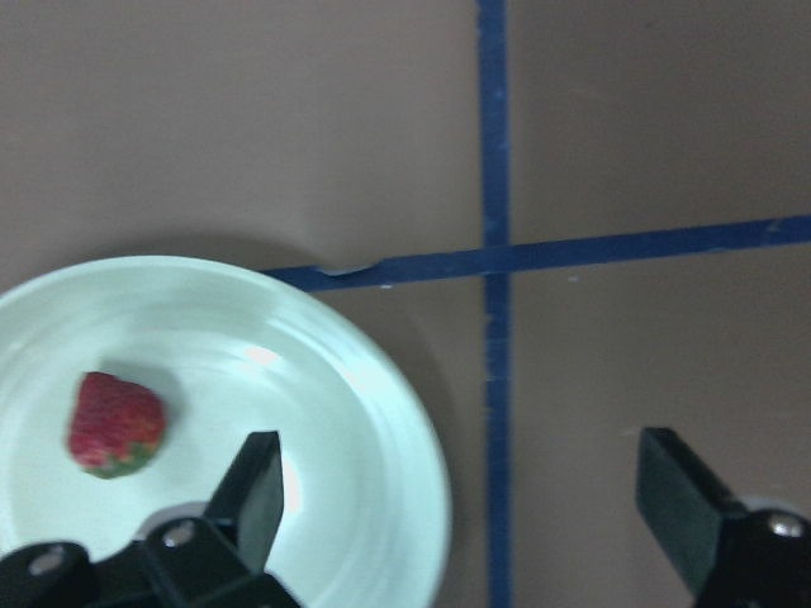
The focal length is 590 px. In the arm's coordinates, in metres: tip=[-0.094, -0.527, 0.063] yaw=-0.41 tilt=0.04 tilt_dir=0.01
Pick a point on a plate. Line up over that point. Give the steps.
Plate: at (243, 355)
Where the gripper would land: (445, 376)
Error right in the picture ≈ -0.071 m
Error up in the picture ≈ 0.012 m
Picture right, in the arm's axes = (cos(yaw), sin(yaw)) = (cos(-0.41), sin(-0.41)) = (0.917, -0.399)
Picture up, in the arm's axes = (-sin(yaw), cos(yaw)) = (0.399, 0.917)
Move = error right · picture right + error up · picture up = -0.071 · (0.917, -0.399) + 0.012 · (0.399, 0.917) = (-0.060, 0.039) m
New position = tip + move = (-0.094, -0.527) + (-0.060, 0.039) = (-0.154, -0.488) m
Length of the move = √((-0.060)² + 0.039²) = 0.072 m
Lined up before the move (within 0.02 m)? 0.072 ≥ 0.02, so no
